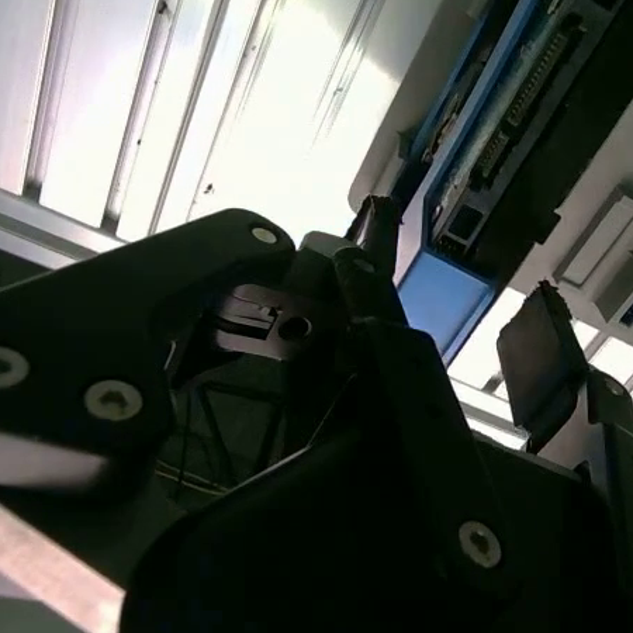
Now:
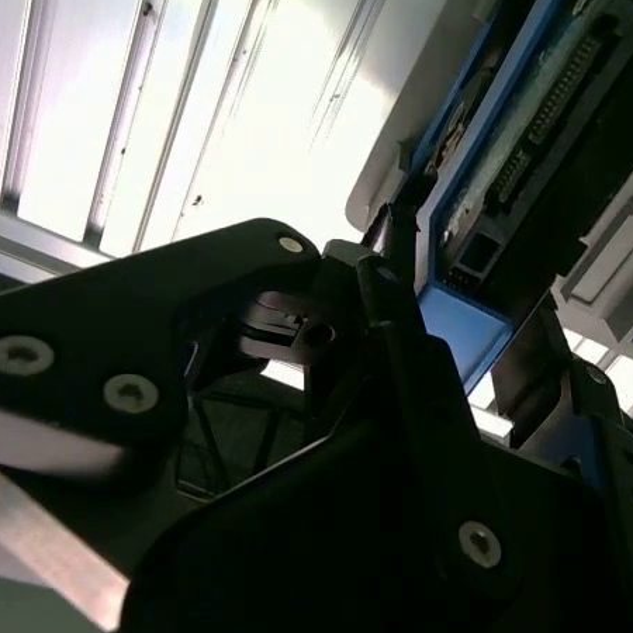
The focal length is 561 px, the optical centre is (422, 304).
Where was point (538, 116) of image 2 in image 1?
[516, 102]
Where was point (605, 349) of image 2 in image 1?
[595, 331]
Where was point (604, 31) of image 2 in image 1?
[570, 27]
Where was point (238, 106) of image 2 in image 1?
[247, 99]
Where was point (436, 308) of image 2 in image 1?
[426, 275]
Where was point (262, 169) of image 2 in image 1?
[269, 159]
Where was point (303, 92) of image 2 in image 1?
[308, 85]
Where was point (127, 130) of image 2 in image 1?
[142, 122]
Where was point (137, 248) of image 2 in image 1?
[151, 234]
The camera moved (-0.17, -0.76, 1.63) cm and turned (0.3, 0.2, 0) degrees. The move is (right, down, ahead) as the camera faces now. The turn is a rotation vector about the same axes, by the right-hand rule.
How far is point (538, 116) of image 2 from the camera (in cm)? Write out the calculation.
Match in image 1: (516, 102)
Lens distortion: small
Corrected for the turn = (516, 102) rotated by (-0.3, -0.2, 0) degrees = (514, 105)
Parallax in x = 514 − 538 = -24 px
Pixels from centre = 514 − 422 = 92 px
Depth = (focal length × move right − pixels from centre × move ahead) / parallax = (561 × (-0.17) − 92 × 1.63) / (-24) = (-95.37 − 149.96) / (-24) = -245.33 / (-24) = 10.2 cm
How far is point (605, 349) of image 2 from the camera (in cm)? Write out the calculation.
Match in image 1: (595, 331)
Lens distortion: small
Corrected for the turn = (595, 331) rotated by (-0.3, -0.2, 0) degrees = (593, 334)
Parallax in y = 334 − 349 = -15 px
Pixels from centre = 334 − 304 = 30 px
Depth = (focal length × move down − pixels from centre × move ahead) / parallax = (561 × (-0.76) − 30 × 1.63) / (-15) = (-426.36 − 48.9) / (-15) = -475.26 / (-15) = 31.7 cm
